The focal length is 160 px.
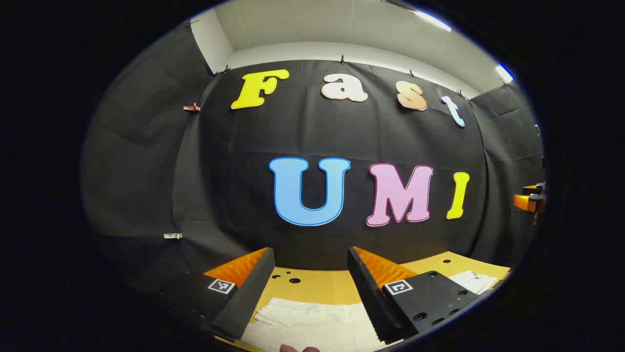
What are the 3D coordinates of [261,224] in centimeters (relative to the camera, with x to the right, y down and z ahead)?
(-21.0, 21.8, 60.2)

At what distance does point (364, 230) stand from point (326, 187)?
0.849ft

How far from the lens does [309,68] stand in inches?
23.85

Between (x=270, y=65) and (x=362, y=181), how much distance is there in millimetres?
824

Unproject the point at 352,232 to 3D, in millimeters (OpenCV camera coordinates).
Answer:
(164, 248, 585)

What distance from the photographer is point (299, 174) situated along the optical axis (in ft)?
1.92

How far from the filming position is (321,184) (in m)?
0.58

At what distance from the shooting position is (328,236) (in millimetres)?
589

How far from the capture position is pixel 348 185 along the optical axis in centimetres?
58.6

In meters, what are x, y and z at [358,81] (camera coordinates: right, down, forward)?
(0.218, -0.522, 0.589)

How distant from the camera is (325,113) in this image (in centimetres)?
58.5

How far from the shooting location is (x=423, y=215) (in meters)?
0.56

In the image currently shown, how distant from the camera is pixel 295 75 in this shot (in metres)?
0.60

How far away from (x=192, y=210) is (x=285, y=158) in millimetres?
524

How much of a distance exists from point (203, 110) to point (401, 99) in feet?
3.29

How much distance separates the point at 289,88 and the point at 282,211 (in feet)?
2.01

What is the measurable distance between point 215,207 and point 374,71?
1.10 metres

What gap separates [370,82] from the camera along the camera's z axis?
588 millimetres
